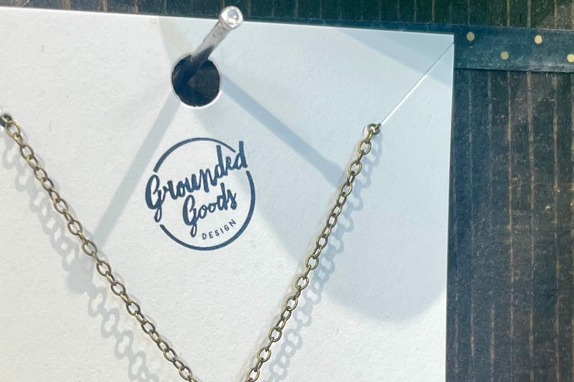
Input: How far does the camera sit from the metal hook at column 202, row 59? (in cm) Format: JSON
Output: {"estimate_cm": 18.9}
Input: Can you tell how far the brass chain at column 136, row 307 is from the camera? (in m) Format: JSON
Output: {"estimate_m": 0.188}
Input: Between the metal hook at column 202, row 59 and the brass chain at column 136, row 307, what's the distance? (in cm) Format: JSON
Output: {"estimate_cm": 3.7}
